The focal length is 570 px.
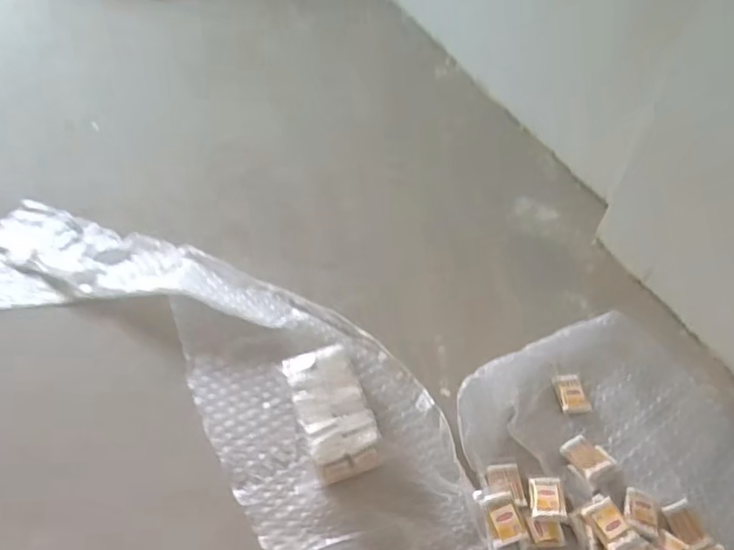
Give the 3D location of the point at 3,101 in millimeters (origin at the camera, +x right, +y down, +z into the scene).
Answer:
(-1023, -488, 1633)

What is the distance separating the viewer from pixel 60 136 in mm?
1538

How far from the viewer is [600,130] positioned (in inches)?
50.75

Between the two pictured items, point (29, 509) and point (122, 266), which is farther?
point (122, 266)

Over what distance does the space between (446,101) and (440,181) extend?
0.27 meters

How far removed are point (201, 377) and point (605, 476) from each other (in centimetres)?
73.1

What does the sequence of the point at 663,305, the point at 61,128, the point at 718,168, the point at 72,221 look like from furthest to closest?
the point at 61,128
the point at 72,221
the point at 663,305
the point at 718,168

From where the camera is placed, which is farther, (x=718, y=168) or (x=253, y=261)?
(x=253, y=261)

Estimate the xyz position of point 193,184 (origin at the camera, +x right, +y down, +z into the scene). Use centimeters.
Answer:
(-42.4, -22.1, 140.5)

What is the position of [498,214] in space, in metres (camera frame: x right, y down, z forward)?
(0.327, -0.151, 1.400)

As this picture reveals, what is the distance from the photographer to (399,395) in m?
1.06

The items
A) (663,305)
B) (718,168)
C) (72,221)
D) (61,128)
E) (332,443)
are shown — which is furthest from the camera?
(61,128)

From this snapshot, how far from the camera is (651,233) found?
3.914ft

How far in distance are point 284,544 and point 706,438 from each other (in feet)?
2.46

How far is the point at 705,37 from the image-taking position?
995 mm

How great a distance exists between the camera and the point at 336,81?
1.51 meters

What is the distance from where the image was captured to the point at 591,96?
1.28 meters

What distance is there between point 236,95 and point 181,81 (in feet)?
0.65

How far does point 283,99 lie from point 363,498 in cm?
105.5

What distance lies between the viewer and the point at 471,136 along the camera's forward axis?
1.55 m

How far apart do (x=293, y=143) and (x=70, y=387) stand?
73.2 centimetres

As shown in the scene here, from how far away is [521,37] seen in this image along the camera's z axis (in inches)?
70.06
